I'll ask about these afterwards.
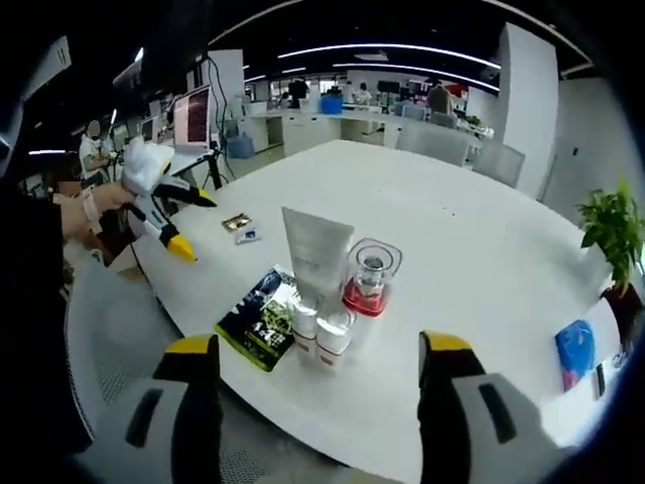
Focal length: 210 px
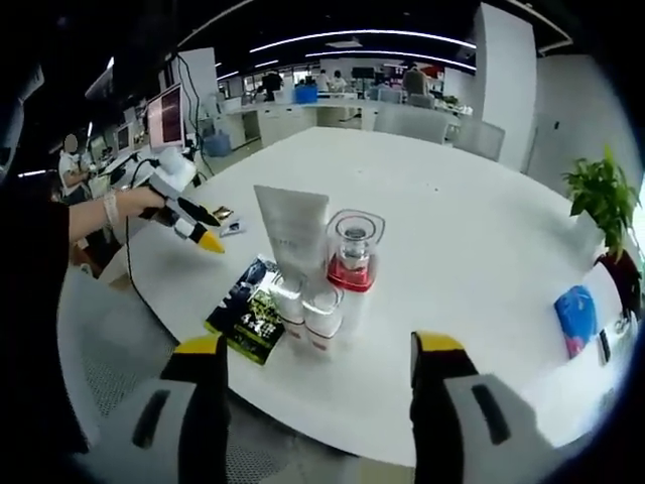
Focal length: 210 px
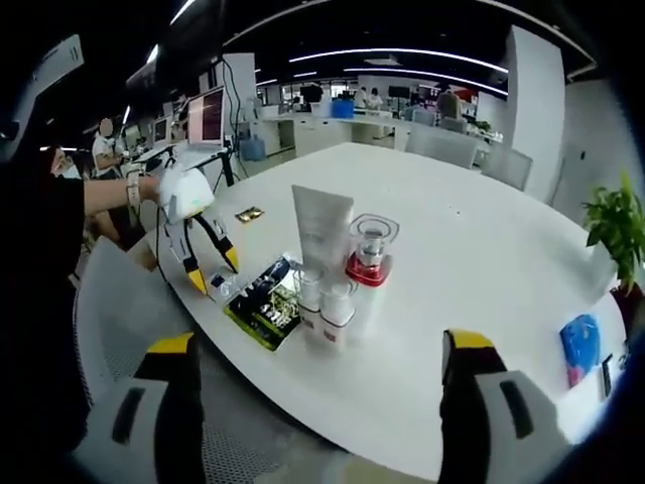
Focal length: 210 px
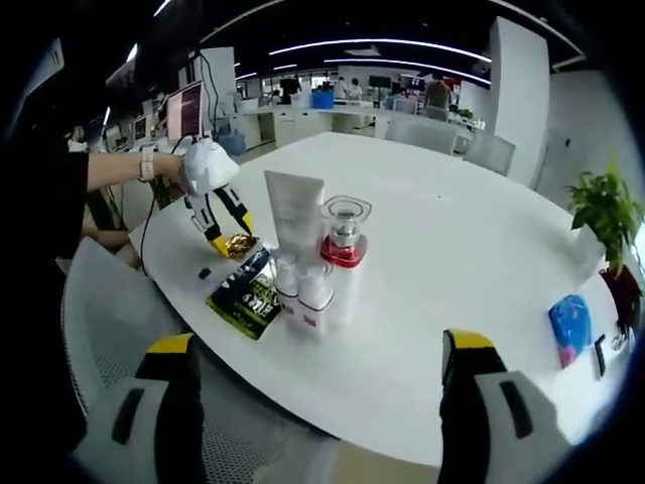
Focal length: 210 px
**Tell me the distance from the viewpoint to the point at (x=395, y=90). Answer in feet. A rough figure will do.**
12ft.

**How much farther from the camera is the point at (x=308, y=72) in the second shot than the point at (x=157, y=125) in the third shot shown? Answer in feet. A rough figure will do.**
11ft.

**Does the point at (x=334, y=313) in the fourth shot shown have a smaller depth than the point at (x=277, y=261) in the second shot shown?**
No.

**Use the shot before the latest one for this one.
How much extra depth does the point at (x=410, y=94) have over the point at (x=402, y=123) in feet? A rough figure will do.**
5ft.

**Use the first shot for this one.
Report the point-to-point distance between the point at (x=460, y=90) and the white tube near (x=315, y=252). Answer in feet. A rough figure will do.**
19ft.

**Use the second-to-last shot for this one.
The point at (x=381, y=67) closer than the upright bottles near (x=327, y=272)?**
No.

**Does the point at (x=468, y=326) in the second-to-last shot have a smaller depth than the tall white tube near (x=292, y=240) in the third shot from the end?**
No.

